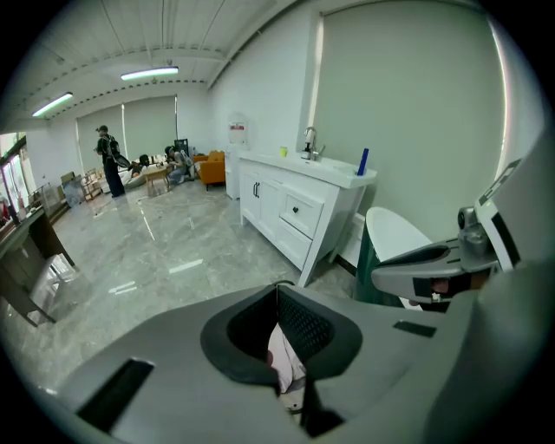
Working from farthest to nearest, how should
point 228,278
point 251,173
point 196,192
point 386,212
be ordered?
1. point 196,192
2. point 251,173
3. point 228,278
4. point 386,212

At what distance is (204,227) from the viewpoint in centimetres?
142.4

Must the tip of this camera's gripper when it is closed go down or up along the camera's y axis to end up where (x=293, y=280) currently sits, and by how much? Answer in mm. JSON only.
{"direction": "down", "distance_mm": 393}

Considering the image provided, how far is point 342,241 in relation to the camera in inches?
40.64

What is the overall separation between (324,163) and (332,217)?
60.6cm

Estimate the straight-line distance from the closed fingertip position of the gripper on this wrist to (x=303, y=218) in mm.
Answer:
626

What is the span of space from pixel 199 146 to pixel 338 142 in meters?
4.461

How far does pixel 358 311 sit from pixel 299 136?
1.428 meters

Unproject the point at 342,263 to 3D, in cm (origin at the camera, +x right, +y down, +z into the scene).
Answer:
(61.6, 38.3, 113.5)

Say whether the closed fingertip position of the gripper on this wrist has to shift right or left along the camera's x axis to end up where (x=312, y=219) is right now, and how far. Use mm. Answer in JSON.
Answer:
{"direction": "right", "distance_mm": 177}

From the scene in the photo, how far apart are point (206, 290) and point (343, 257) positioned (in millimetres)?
1200

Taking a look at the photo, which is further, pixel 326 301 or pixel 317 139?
pixel 317 139

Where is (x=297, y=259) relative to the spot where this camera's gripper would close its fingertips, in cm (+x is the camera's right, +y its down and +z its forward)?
(12.9, 19.8, 75.5)

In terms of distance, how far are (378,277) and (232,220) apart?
1617 millimetres

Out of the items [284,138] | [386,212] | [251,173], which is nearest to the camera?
[386,212]

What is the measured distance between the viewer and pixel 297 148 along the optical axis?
1214mm

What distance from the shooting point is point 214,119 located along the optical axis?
297.7 cm

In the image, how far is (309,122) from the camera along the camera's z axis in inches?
43.75

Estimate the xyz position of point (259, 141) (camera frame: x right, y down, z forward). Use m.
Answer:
(-0.231, -1.104, 1.616)

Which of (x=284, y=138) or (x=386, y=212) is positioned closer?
(x=386, y=212)

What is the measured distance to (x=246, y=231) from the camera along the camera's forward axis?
1.440 meters

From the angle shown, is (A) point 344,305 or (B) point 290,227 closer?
(A) point 344,305

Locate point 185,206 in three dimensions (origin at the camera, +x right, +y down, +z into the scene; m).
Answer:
(-1.440, -0.250, 1.817)

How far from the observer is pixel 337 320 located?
0.176 feet

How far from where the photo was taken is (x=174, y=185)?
8.817ft

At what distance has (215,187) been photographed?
2613 mm

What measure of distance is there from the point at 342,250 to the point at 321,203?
2.584 ft
